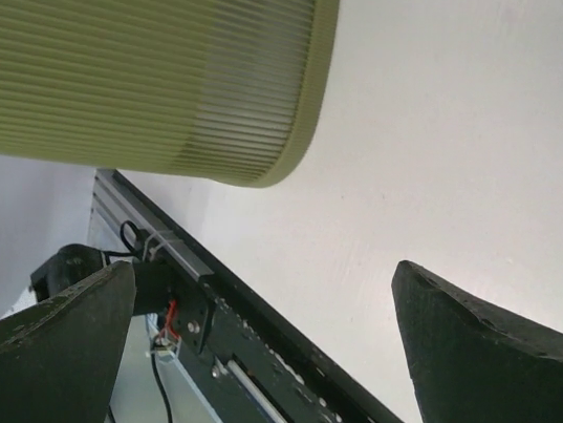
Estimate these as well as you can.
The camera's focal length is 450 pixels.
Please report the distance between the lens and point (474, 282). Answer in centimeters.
Somewhere near 26.5 cm.
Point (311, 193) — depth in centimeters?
It's 36.6 cm away.
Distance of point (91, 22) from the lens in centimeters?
The camera is 24.8 cm from point (91, 22).
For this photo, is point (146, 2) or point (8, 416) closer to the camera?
I'd say point (8, 416).
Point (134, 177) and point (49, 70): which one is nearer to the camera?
The closer one is point (49, 70).
